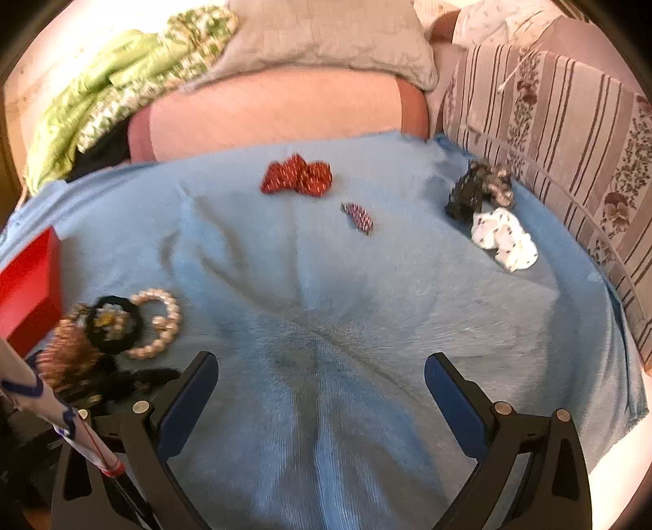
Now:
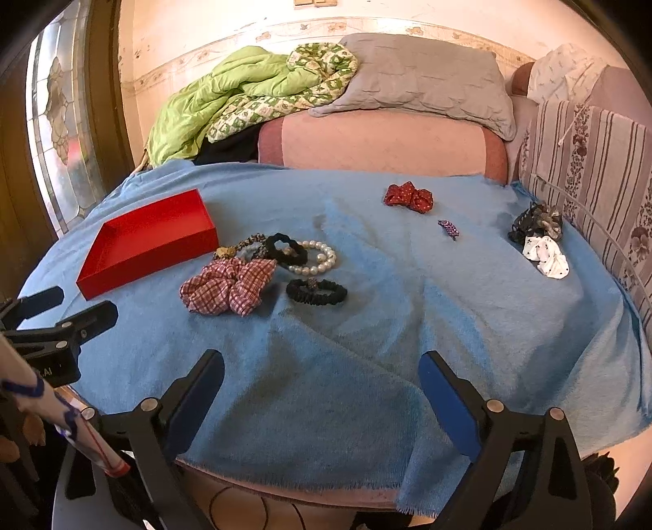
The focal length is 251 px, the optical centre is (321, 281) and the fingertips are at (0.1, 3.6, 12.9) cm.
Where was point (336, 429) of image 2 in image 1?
out of view
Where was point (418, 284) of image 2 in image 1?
[305, 359]
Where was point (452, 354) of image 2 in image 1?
[373, 499]
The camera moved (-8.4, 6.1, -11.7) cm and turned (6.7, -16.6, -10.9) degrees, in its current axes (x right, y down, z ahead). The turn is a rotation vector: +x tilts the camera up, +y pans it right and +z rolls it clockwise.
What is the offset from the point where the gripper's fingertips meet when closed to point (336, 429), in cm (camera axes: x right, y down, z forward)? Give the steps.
Match in image 1: out of view, so can't triangulate
Depth ≈ 15.9 cm
Right of the camera ≈ 1.1 cm
Down from the camera ≈ 10.7 cm
From the fingertips = (right, down, depth) - fingertips = (1.1, 10.7, 15.9) - (0.1, 3.6, 12.9) = (1.0, 7.1, 3.0) cm
Is that point where the fingertips would close? no
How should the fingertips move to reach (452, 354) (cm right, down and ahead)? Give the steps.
Match in image 1: (373, 499)
Lens distortion: too large to triangulate
Depth ≈ 19.5 cm
Right of the camera ≈ 11.7 cm
Down from the camera ≈ 6.5 cm
From the fingertips = (right, down, depth) - fingertips = (11.7, 6.5, 19.5) - (0.1, 3.6, 12.9) = (11.6, 2.9, 6.6) cm
Is that point where the fingertips would close? no
